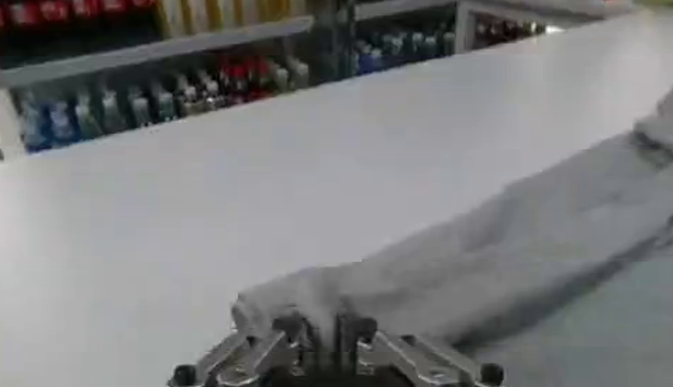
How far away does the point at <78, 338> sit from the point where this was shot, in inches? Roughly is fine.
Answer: Roughly 11 in
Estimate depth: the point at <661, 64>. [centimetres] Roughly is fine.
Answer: Roughly 68 cm
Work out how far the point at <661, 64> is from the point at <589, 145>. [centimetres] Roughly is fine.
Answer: Roughly 31 cm
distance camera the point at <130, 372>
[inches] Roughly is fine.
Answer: Roughly 10 in
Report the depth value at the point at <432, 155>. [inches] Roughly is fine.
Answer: Roughly 19 in
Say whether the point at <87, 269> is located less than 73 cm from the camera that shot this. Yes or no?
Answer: Yes
